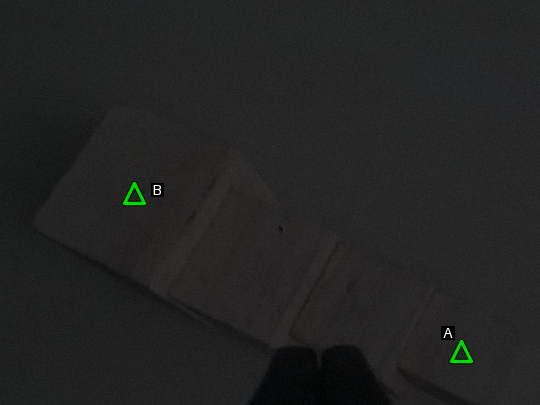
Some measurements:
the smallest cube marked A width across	4.6cm
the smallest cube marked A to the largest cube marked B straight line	17.0cm
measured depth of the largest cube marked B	36.9cm
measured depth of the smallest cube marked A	33.4cm
